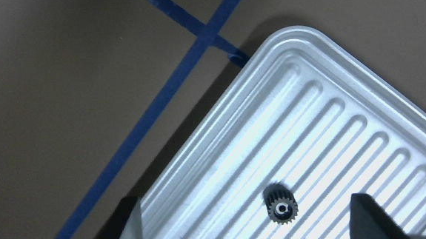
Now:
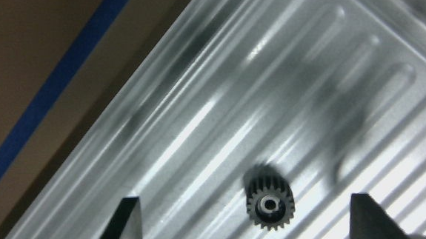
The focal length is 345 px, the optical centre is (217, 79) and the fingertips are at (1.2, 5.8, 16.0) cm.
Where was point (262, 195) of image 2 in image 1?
[277, 202]
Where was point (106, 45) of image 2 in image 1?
[168, 112]
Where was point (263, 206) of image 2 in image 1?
[278, 210]
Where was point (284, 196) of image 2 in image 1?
[291, 202]
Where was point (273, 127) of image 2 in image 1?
[280, 159]
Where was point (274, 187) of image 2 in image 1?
[285, 197]
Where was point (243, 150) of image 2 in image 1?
[262, 174]
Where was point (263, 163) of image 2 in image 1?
[275, 182]
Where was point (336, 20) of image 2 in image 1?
[317, 90]
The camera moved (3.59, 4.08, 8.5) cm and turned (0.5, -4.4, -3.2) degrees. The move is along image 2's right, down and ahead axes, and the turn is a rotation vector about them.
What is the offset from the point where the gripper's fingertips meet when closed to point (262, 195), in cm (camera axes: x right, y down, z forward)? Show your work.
Same point in image 1: (277, 202)
Lens distortion: small
With the camera's turn undone = (277, 202) rotated by (-0.5, 4.4, 3.2) degrees = (298, 211)
Shift in x = 298 − 262 = 36 px
Pixels from centre = 298 − 217 = 81 px
Depth = (focal length × move right − pixels from centre × move ahead) ÷ shift = (345 × 3.59 − 81 × 8.5) ÷ 36 = (1238.55 − 688.5) ÷ 36 = 550.05 ÷ 36 = 15.3 cm
Right of the camera = (x − centre x) × depth ÷ focal length = (262 − 217) × 15.3 ÷ 345 = 2.0 cm
Down from the camera = (y − centre y) × depth ÷ focal length = (195 − 79) × 15.3 ÷ 345 = 5.1 cm
Offset = (right, down, depth) − fingertips = (2.0, 5.1, 15.3) − (1.2, 5.8, 16.0) = (0.8, -0.7, -0.7) cm
Would closing now pinch that exact spot? yes
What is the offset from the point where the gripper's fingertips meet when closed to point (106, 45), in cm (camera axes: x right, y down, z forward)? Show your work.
Same point in image 1: (168, 112)
Lens distortion: small
With the camera's turn undone = (168, 112) rotated by (-0.5, 4.4, 3.2) degrees = (193, 113)
Shift in x = 193 − 106 = 87 px
Pixels from centre = 193 − 217 = -24 px
Depth = (focal length × move right − pixels from centre × move ahead) ÷ shift = (345 × 3.59 − (-24) × 8.5) ÷ 87 = (1238.55 − (-204)) ÷ 87 = 1442.55 ÷ 87 = 16.6 cm
Right of the camera = (x − centre x) × depth ÷ focal length = (106 − 217) × 16.6 ÷ 345 = -5.3 cm
Down from the camera = (y − centre y) × depth ÷ focal length = (45 − 79) × 16.6 ÷ 345 = -1.6 cm
Offset = (right, down, depth) − fingertips = (-5.3, -1.6, 16.6) − (1.2, 5.8, 16.0) = (-6.5, -7.4, 0.6) cm
Would closing now pinch that exact spot? no
